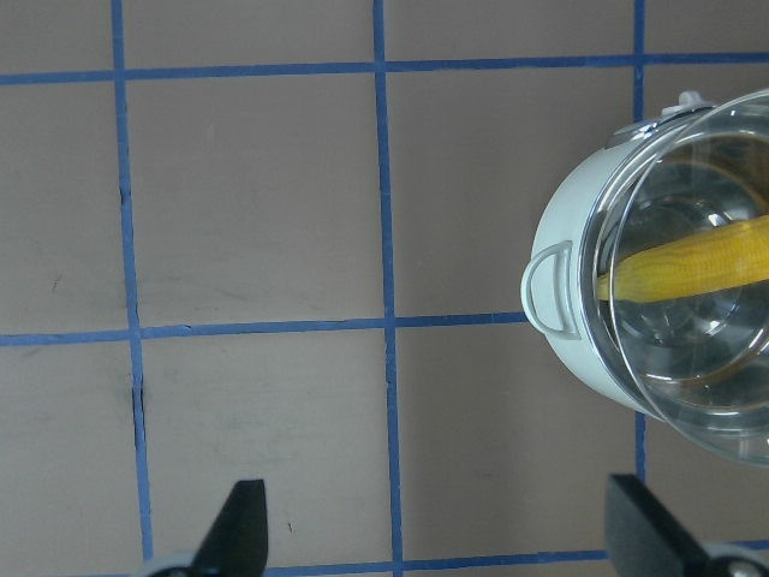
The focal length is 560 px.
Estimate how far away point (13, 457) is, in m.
0.523
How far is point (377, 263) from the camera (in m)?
0.522
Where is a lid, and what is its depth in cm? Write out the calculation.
Location: (685, 285)
Opposite edges: (682, 129), (682, 433)
Apparent span = 433 - 129 = 304 px
True span ≈ 21.8 cm
Depth = focal length * true span / apparent span = 560 * 21.8 / 304 = 40.2 cm
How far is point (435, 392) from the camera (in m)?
0.529
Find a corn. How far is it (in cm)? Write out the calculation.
Location: (722, 257)
Opposite edges: (686, 237), (700, 293)
Apparent span = sqrt((700 - 686)^2 + (293 - 237)^2) = 58 px
True span ≈ 4.6 cm
Depth = focal length * true span / apparent span = 560 * 4.6 / 58 = 44.4 cm
